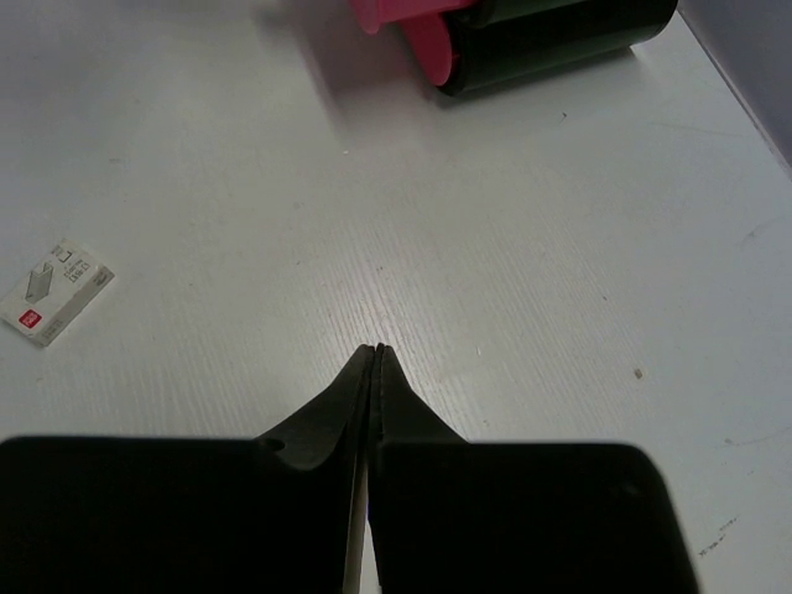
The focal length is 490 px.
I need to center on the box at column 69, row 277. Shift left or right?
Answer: With the gripper as reference, the box at column 69, row 277 sits to the left.
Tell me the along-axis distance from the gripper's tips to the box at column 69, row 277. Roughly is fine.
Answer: Depth-wise, along the approach, the box at column 69, row 277 lies in front of the fingers by 4in.
